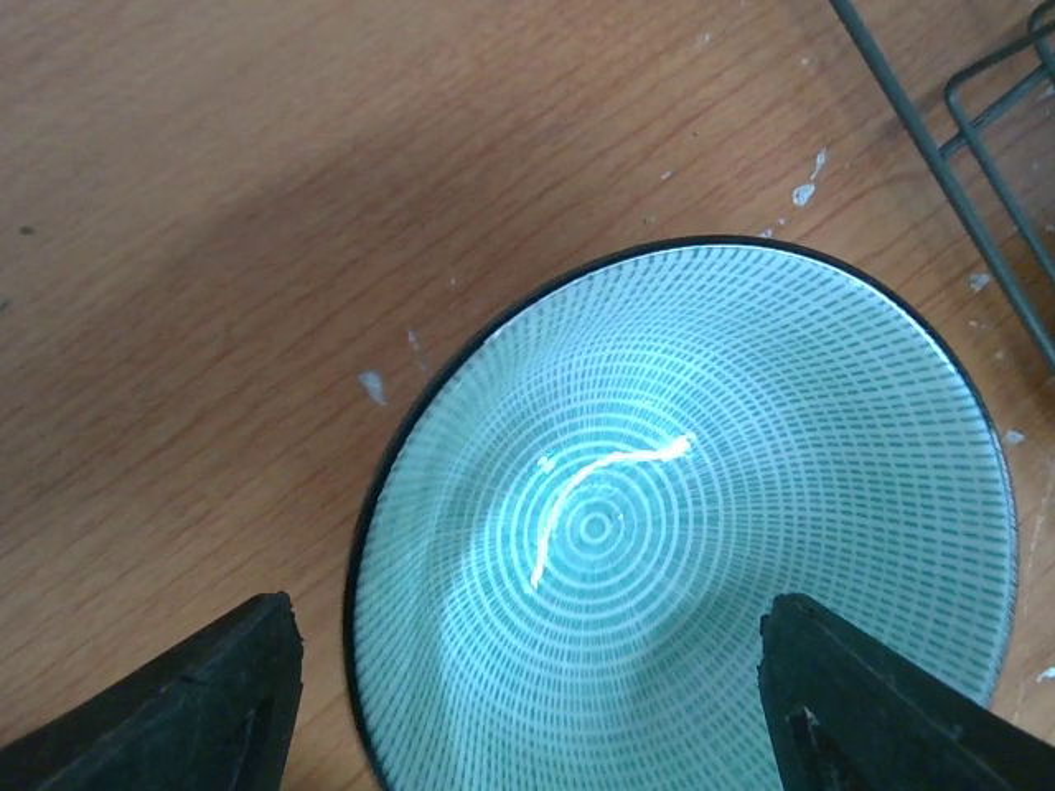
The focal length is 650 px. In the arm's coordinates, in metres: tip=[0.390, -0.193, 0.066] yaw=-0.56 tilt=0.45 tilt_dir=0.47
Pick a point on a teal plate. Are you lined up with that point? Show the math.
Teal plate: at (709, 427)
Spot straight below the gripper: (487, 561)
Error right in the picture ≈ 0.049 m
Error up in the picture ≈ 0.026 m
Picture right, in the arm's axes = (cos(yaw), sin(yaw)) = (cos(-0.56), sin(-0.56)) = (0.847, -0.531)
Picture up, in the arm's axes = (-sin(yaw), cos(yaw)) = (0.531, 0.847)
Move = error right × picture right + error up × picture up = 0.049 × (0.847, -0.531) + 0.026 × (0.531, 0.847) = (0.055, -0.004) m
New position = tip + move = (0.390, -0.193) + (0.055, -0.004) = (0.445, -0.197) m
Length of the move = √(0.055² + (-0.004)²) = 0.055 m
Lined up (within 0.02 m)? 0.055 ≥ 0.02, so no
